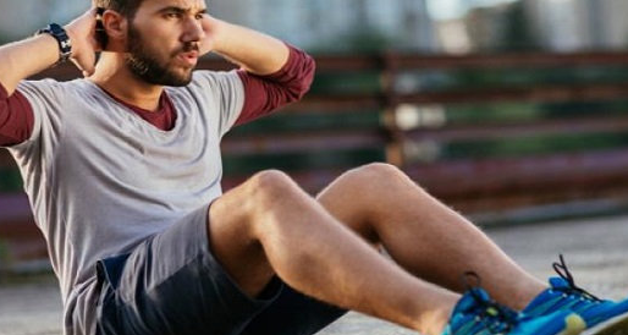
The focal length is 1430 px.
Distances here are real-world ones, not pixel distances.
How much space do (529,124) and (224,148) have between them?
3219mm

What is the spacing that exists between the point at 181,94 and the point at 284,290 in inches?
22.5

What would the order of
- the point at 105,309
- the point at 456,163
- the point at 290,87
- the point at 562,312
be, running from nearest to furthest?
the point at 562,312, the point at 105,309, the point at 290,87, the point at 456,163

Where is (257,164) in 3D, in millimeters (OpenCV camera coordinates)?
(-2294, -124, 57871)

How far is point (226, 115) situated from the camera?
3.37m

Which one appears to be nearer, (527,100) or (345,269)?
(345,269)

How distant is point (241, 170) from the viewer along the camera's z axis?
5697 cm

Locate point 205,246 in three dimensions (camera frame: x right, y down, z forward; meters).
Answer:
(-0.20, 0.14, 2.62)

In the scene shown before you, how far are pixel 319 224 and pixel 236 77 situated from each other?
3.43ft

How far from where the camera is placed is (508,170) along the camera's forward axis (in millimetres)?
10611

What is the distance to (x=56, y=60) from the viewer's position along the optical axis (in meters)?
3.08

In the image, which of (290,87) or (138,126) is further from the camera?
(290,87)

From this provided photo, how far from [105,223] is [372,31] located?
2707 inches

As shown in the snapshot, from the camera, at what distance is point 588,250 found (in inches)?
273

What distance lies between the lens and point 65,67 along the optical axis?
8128mm

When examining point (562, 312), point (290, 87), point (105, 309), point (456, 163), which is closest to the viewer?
point (562, 312)

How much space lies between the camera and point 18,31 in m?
77.0

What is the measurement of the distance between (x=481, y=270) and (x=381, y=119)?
24.6 feet

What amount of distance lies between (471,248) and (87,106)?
0.86 m

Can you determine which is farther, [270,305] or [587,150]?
[587,150]

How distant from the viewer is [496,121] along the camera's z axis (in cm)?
1108

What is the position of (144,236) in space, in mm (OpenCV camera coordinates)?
(-344, 140, 2919)

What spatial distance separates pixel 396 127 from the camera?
991 cm
